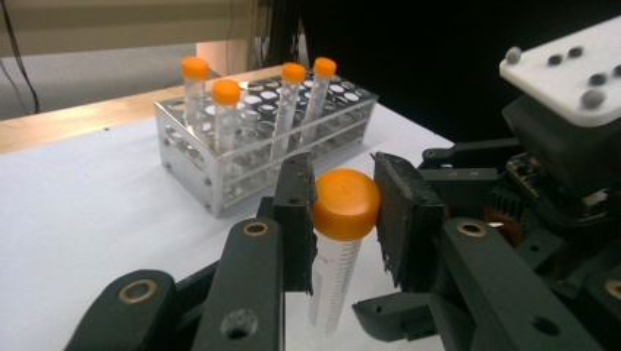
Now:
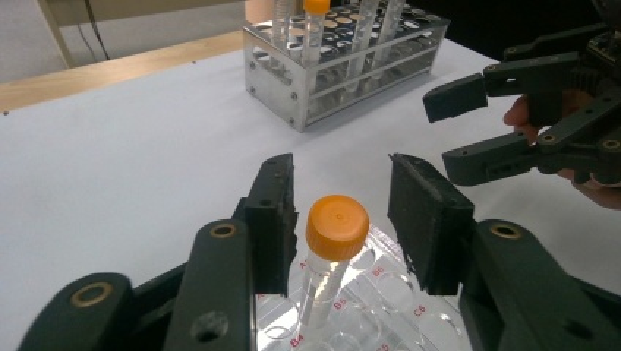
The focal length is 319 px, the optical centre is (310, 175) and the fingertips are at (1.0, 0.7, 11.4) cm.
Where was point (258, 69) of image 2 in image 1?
[172, 147]
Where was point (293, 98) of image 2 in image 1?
[207, 184]
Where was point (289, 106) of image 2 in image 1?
[204, 190]
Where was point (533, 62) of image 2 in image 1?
[453, 174]
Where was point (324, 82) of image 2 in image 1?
[243, 165]
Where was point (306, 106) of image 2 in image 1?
[221, 192]
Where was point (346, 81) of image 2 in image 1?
[270, 161]
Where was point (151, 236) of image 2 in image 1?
out of view
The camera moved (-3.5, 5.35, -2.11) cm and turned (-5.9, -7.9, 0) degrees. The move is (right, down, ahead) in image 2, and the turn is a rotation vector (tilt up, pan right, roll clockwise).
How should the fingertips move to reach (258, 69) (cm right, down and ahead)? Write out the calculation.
Match in image 1: (172, 147)
Lens distortion: small
Corrected for the turn = (172, 147) rotated by (5.9, 7.9, 0) degrees = (220, 116)
Parallax in y = 116 - 69 = 47 px
Pixels from centre = 116 - 175 = -59 px
Depth = (focal length * move down - pixels from centre * move ahead) / parallax = (319 * 5.35 - (-59) * (-2.11)) / 47 = (1706.65 - 124.49) / 47 = 1582.16 / 47 = 33.7 cm
Right of the camera = (x - centre x) * depth / focal length = (258 - 310) * 33.7 / 319 = -5.5 cm
Down from the camera = (y - centre y) * depth / focal length = (69 - 175) * 33.7 / 319 = -11.2 cm
Offset = (right, down, depth) - fingertips = (-5.5, -11.2, 33.7) - (1.0, 0.7, 11.4) = (-6.5, -11.9, 22.3) cm
Between the fingers? no
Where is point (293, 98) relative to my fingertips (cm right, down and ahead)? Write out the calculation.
Match in image 1: (207, 184)
Lens distortion: small
Corrected for the turn = (207, 184) rotated by (5.9, 7.9, 0) degrees = (254, 151)
Parallax in y = 151 - 98 = 53 px
Pixels from centre = 151 - 175 = -24 px
Depth = (focal length * move down - pixels from centre * move ahead) / parallax = (319 * 5.35 - (-24) * (-2.11)) / 53 = (1706.65 - 50.64) / 53 = 1656.01 / 53 = 31.2 cm
Right of the camera = (x - centre x) * depth / focal length = (293 - 310) * 31.2 / 319 = -1.7 cm
Down from the camera = (y - centre y) * depth / focal length = (98 - 175) * 31.2 / 319 = -7.5 cm
Offset = (right, down, depth) - fingertips = (-1.7, -7.5, 31.2) - (1.0, 0.7, 11.4) = (-2.7, -8.2, 19.8) cm
Between the fingers? no
